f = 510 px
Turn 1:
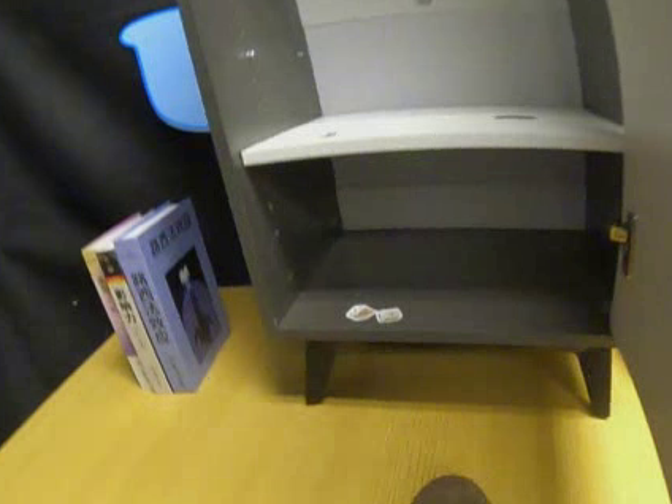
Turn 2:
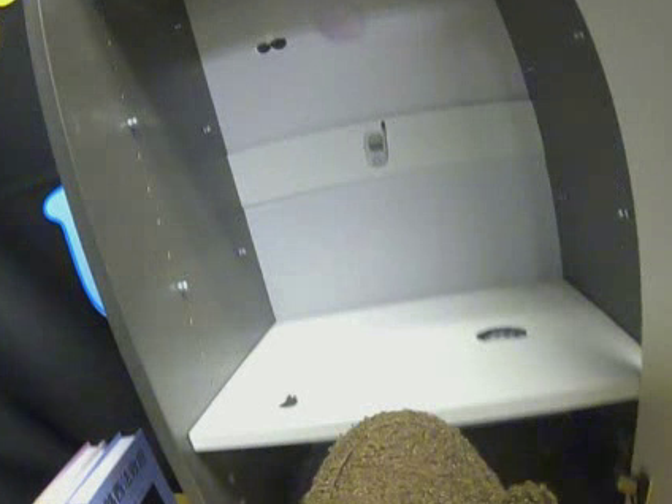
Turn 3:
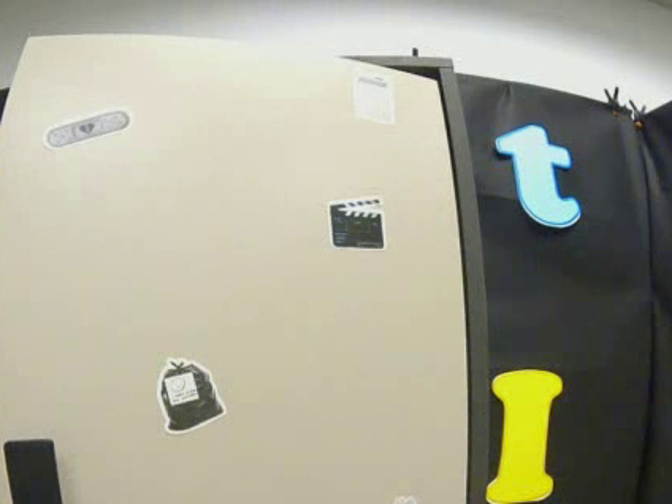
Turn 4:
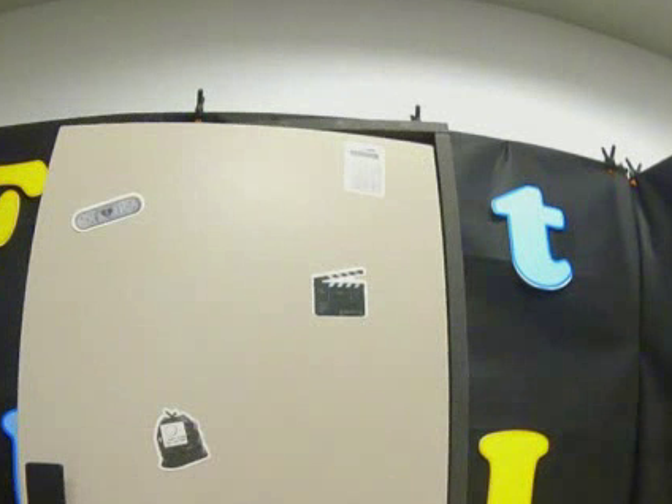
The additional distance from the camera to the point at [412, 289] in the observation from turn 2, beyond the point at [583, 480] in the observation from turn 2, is 5.7 inches.
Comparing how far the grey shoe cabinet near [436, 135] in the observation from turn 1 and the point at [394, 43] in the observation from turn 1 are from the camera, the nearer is the grey shoe cabinet near [436, 135] in the observation from turn 1.
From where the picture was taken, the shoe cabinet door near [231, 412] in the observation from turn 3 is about 11.7 inches away.
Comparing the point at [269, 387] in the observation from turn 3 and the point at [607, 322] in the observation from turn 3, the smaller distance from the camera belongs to the point at [269, 387] in the observation from turn 3.
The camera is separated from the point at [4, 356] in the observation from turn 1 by 36.5 inches.
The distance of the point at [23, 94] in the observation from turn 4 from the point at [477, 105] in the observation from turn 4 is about 48.3 inches.
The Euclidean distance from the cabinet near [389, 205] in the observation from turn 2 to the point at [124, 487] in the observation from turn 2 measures 18.8 inches.
